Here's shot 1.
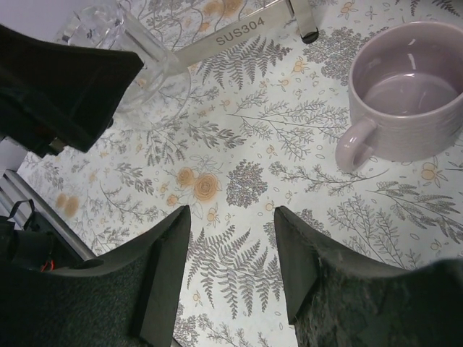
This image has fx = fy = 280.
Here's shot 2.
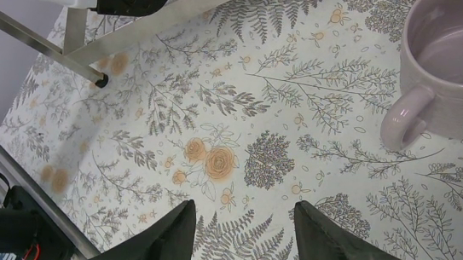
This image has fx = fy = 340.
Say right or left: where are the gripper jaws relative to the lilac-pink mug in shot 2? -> left
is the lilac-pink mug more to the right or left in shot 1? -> right
